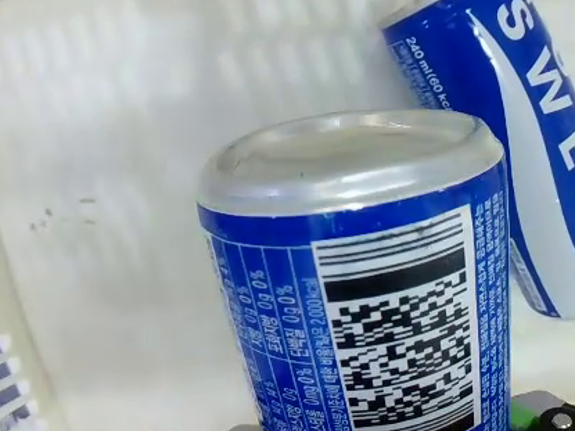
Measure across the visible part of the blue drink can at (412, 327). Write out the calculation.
Real size ≈ 5.1 cm
Endpoints: (236, 337), (507, 322)
Size in the image = √((507 − 236)² + (337 − 322)²) = 271 px
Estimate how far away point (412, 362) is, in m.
0.082
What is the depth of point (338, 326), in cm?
7.9
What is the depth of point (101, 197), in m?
0.185
